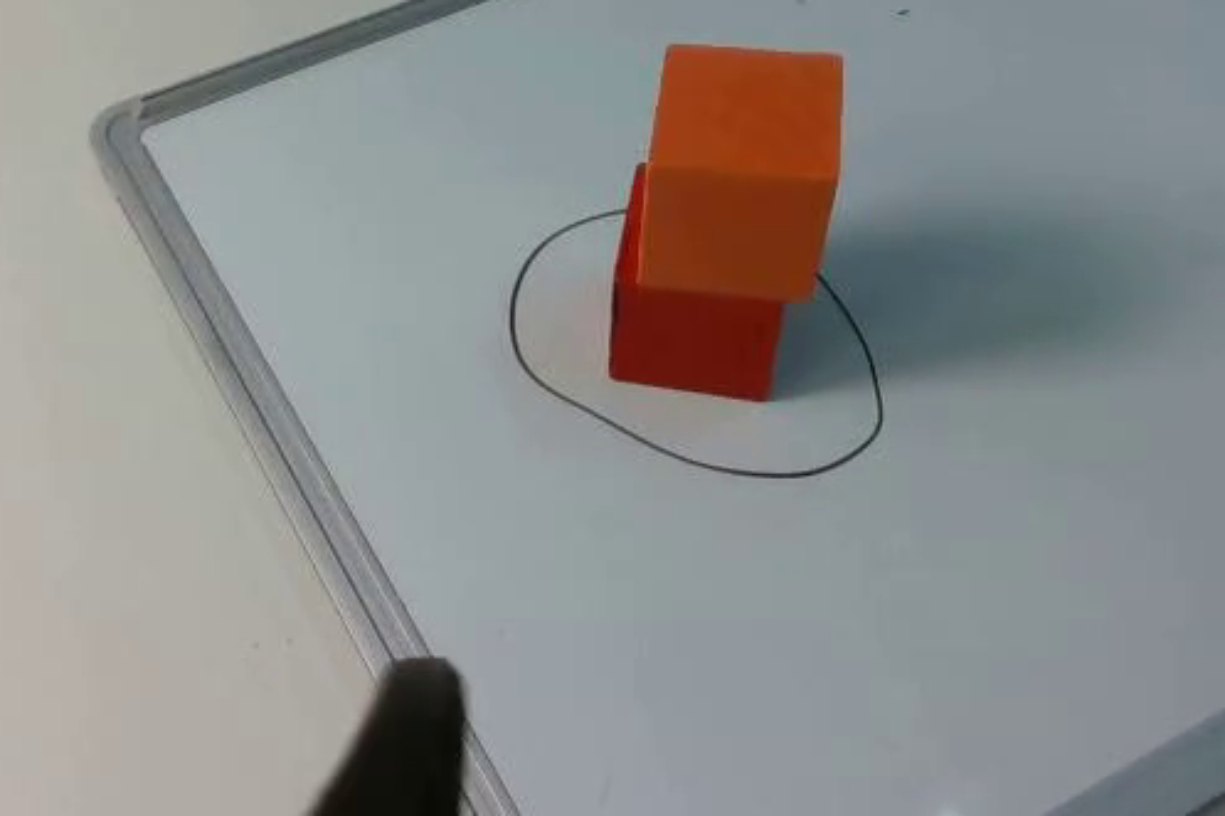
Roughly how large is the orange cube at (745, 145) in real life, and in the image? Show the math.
Physical size ≈ 6.8 cm
Edges: (732, 294), (754, 51)
Size in the image = √((754 − 732)² + (294 − 51)²) = 244 px
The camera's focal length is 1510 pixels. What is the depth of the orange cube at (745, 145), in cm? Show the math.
Distance from the camera = focal length × physical size / size in the image = 1510 × 6.8 / 244 = 42.1 cm
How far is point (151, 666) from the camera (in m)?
0.430
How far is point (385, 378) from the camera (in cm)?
48.6
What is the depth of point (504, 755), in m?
0.400
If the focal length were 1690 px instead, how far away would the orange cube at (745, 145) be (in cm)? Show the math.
Distance from the camera = focal length × physical size / size in the image = 1690 × 6.8 / 244 = 47.1 cm
